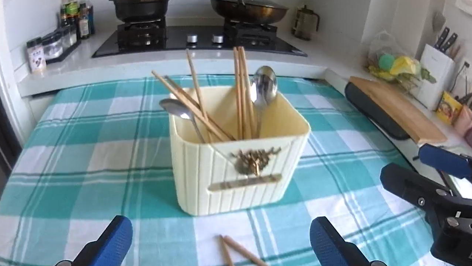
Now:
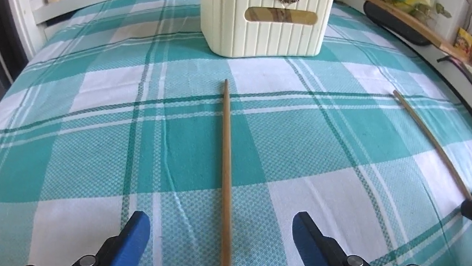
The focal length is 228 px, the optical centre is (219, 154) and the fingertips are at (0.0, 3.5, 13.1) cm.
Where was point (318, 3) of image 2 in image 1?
[284, 165]
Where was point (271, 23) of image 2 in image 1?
[233, 189]
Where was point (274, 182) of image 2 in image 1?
out of view
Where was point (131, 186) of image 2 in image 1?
out of view
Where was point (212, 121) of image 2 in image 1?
out of view
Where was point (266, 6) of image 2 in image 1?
[228, 180]
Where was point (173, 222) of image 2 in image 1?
out of view
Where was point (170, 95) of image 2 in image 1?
out of view
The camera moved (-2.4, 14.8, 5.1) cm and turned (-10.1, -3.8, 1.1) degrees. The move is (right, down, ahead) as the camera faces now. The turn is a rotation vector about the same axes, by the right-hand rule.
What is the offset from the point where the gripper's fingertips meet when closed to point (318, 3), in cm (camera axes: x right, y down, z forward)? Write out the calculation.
Same point in image 1: (284, 165)
Lens distortion: too large to triangulate
Estimated depth: about 21.5 cm
Right of the camera: about 12.2 cm
Down from the camera: about -18.5 cm
From the fingertips = (right, down, depth) - fingertips = (12.2, -18.5, 21.5) - (0.0, 3.5, 13.1) = (12.2, -22.0, 8.4) cm
Between the fingers? no
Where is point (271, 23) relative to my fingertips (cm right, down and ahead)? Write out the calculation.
Same point in image 1: (233, 189)
Lens distortion: too large to triangulate
Estimated depth: about 23.2 cm
Right of the camera: about 6.1 cm
Down from the camera: about -15.4 cm
From the fingertips = (right, down, depth) - fingertips = (6.1, -15.4, 23.2) - (0.0, 3.5, 13.1) = (6.1, -18.9, 10.1) cm
Between the fingers? no
